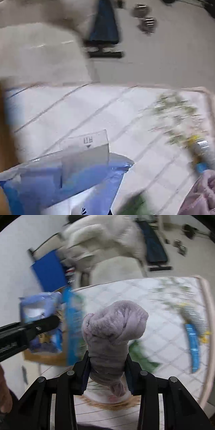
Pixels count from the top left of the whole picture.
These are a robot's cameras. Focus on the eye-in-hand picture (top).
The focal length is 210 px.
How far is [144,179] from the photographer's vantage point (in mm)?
365

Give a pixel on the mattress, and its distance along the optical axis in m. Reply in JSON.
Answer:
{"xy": [101, 118], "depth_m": 0.373}

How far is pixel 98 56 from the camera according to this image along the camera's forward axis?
1.308 metres

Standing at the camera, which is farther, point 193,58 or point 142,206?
point 193,58

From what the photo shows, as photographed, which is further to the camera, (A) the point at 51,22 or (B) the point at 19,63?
(A) the point at 51,22

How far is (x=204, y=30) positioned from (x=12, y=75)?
6.871 ft

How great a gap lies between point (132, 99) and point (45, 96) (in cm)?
16.8

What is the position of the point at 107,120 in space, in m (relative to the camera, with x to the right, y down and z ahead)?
(0.000, 0.023, 0.376)

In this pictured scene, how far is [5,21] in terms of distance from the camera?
677mm

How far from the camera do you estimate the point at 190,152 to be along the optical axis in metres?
0.428

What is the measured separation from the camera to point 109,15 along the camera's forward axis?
4.329ft

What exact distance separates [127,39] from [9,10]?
96.3 centimetres

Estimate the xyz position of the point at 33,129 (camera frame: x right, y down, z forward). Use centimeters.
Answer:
(-12.1, 3.3, 32.3)

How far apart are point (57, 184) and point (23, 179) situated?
0.57 inches

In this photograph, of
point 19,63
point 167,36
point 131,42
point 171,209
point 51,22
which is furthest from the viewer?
point 167,36

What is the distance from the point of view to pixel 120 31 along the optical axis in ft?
4.832

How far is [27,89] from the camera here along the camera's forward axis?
344 mm

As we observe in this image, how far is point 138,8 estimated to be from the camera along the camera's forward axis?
1552 mm
